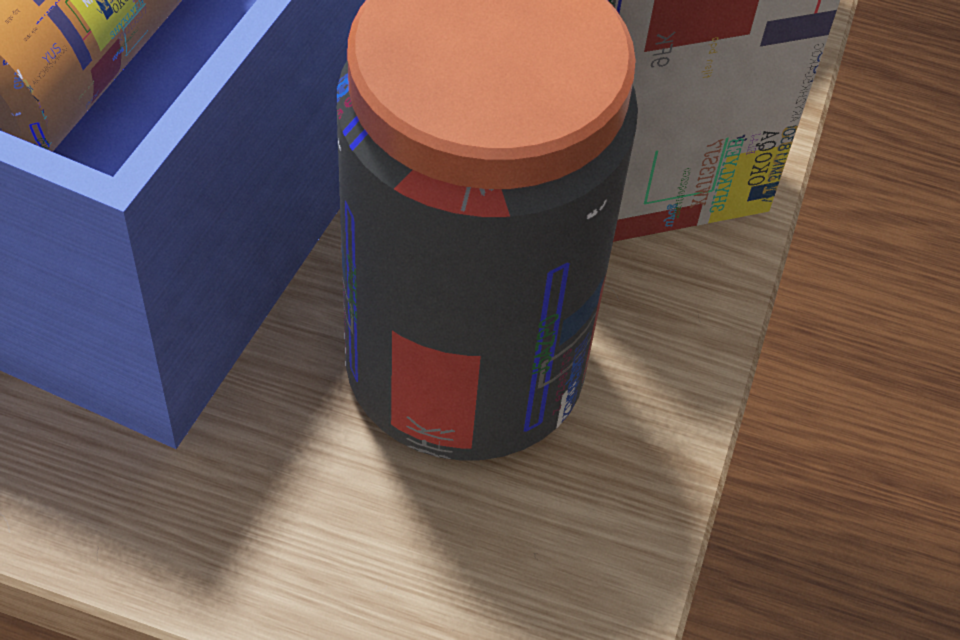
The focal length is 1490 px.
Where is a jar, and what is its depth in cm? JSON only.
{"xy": [479, 212], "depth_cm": 37.3}
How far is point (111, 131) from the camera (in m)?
0.549
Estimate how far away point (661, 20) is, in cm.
44.7
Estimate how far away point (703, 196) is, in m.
0.527
